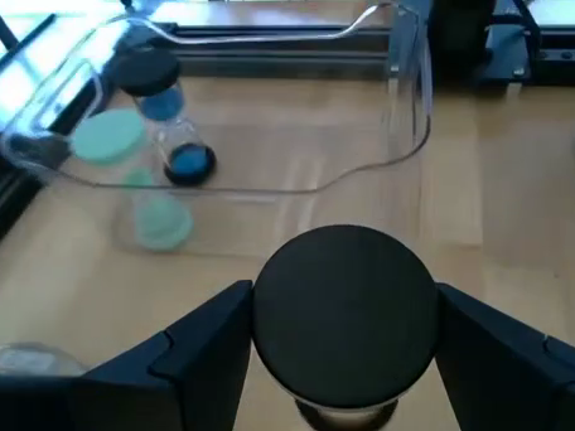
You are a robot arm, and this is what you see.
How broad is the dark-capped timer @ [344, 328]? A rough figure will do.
4 cm

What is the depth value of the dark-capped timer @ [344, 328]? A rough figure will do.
9 cm

